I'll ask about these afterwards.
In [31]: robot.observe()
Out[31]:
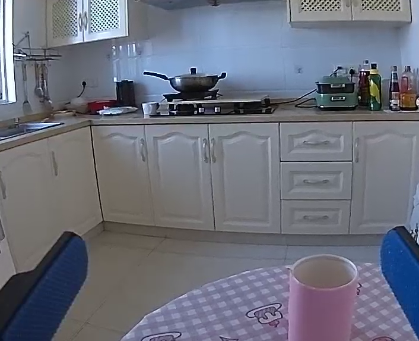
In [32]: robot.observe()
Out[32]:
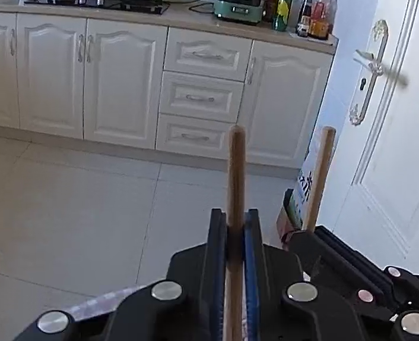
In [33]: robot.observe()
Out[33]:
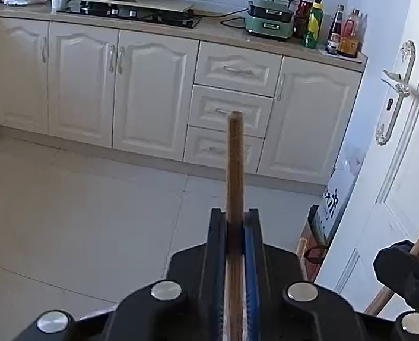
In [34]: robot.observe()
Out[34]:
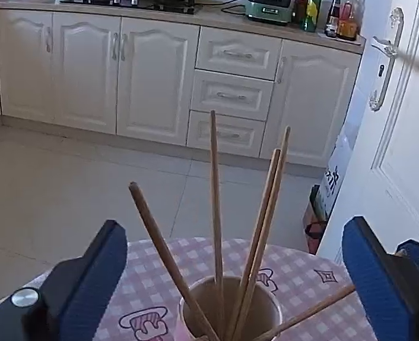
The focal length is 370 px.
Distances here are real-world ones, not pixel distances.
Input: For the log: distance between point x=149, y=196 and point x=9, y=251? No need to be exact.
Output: 0.7m
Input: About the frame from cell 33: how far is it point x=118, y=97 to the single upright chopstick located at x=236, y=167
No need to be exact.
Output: 1.8m
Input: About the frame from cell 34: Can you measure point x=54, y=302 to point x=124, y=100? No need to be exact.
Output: 1.9m
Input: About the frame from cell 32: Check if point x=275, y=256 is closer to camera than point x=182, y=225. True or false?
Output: true
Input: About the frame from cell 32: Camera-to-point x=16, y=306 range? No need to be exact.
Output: 1.1m
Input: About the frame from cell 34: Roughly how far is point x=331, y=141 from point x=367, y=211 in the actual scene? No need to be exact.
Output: 1.1m
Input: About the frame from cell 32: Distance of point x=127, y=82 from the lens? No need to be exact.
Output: 1.7m
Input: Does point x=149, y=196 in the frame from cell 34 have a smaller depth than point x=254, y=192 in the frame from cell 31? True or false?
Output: true
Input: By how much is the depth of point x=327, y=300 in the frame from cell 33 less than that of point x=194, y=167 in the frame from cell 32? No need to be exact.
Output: 1.9m
